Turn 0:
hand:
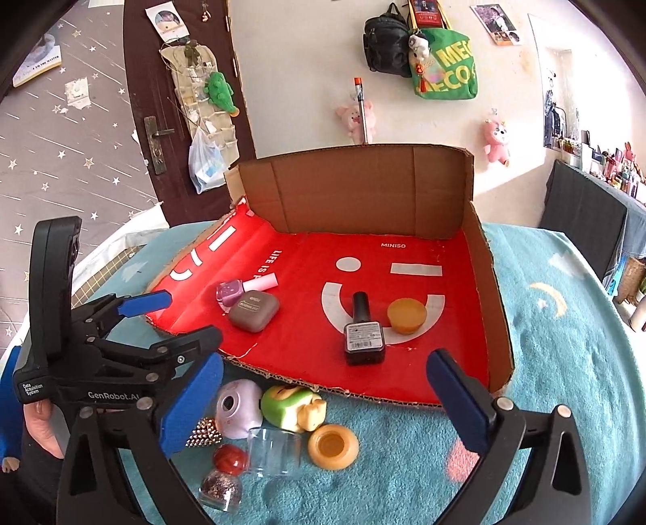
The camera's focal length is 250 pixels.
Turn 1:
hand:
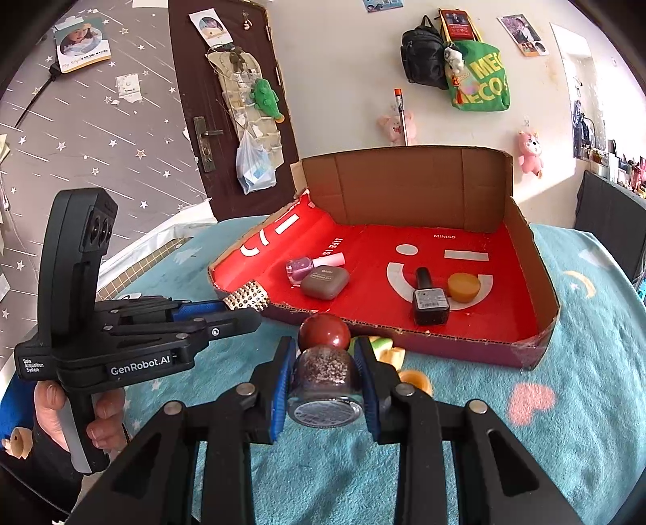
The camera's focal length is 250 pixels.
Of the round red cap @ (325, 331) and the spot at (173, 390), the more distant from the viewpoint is the spot at (173, 390).
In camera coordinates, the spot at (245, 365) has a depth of 23 centimeters.
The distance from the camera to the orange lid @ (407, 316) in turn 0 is 22 centimeters.
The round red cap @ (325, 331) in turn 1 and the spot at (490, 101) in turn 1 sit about 133 centimeters from each other.
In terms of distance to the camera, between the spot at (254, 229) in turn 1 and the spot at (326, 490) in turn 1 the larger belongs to the spot at (254, 229) in turn 1.
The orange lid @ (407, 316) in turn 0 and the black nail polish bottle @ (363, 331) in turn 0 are 5 centimeters apart.
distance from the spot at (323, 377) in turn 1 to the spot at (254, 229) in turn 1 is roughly 30 centimeters
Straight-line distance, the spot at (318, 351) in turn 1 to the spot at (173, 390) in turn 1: 21 centimeters.
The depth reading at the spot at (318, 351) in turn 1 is 10 centimeters.
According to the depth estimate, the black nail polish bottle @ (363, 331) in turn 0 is 21 centimeters from the camera.
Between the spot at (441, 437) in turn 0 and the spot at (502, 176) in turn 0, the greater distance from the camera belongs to the spot at (502, 176) in turn 0.
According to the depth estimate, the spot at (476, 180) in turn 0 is 111 centimeters from the camera.
